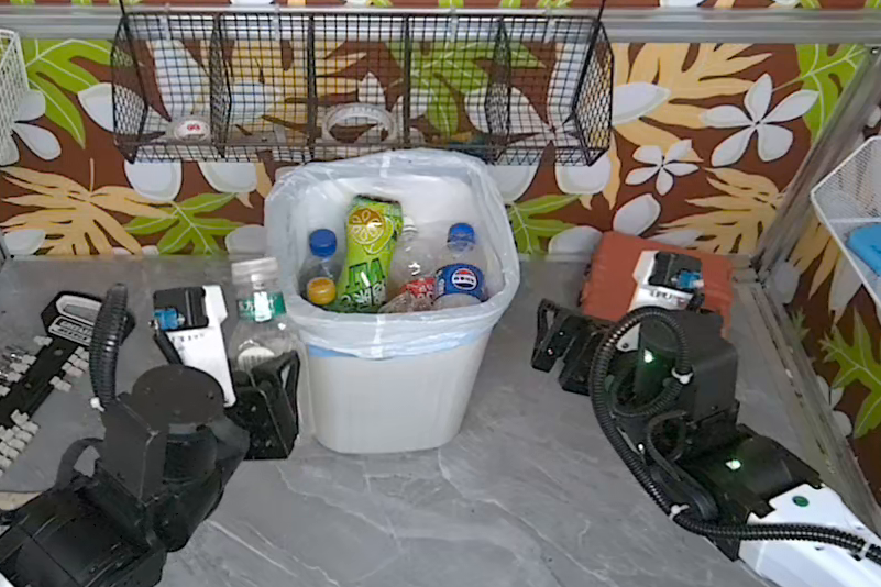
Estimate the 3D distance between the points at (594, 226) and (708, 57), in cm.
29.5
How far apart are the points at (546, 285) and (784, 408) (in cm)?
35.8
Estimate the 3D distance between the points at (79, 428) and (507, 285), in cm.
58.3
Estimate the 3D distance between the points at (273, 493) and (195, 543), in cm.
11.0
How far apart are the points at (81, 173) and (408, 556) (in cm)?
69.1
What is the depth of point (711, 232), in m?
1.23
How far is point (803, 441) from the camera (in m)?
1.05
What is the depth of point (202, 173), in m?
1.14
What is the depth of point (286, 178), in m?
0.89
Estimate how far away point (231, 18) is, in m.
0.92
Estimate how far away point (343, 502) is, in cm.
97.7
